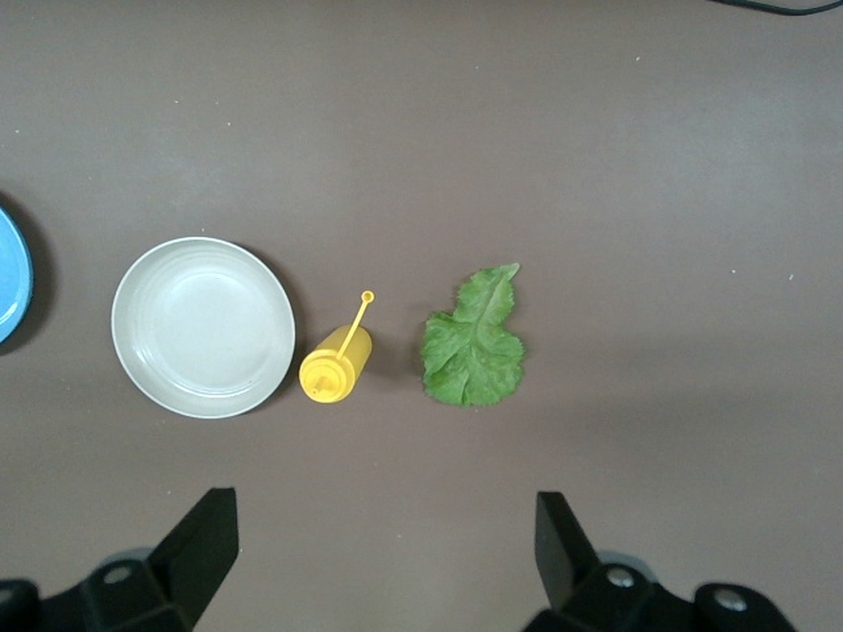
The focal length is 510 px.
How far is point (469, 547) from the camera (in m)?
0.607
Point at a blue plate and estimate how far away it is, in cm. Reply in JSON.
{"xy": [16, 263], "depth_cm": 54.4}
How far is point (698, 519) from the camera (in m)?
0.599
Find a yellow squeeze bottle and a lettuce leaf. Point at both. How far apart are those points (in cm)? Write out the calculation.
Yellow squeeze bottle: pixel (329, 371), depth ≈ 41.8 cm
Lettuce leaf: pixel (472, 358), depth ≈ 55.7 cm
Difference across the image ≈ 12.9 cm
Depth difference = 55.7 - 41.8 = 13.9 cm
Total distance = √(difference across the image² + depth difference²) = √(12.9² + 13.9²) = 19.0 cm
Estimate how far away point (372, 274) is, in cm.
55.9
